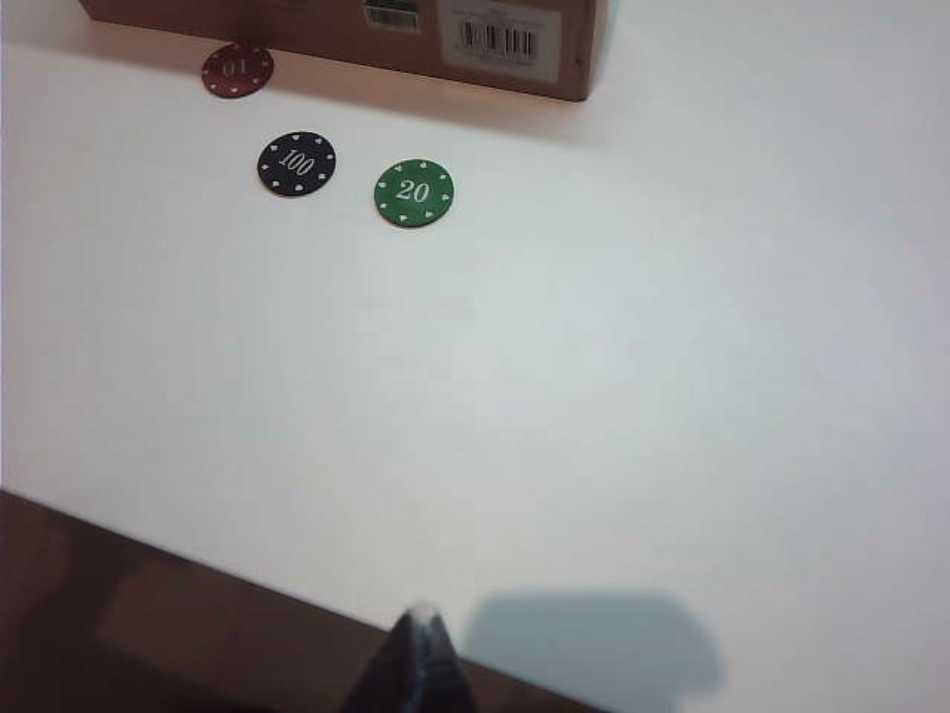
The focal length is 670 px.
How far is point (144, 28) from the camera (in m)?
0.386
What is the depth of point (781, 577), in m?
0.245
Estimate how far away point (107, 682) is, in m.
0.242
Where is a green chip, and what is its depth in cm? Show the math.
Pixel: (413, 193)
Edge pixels: (374, 193), (453, 193)
Size in the image = 453 − 374 = 79 px
Physical size ≈ 3.8 cm
Depth = focal length × physical size ÷ size in the image = 670 × 3.8 ÷ 79 = 32.2 cm
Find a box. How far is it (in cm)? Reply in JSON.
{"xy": [523, 45], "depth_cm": 32.4}
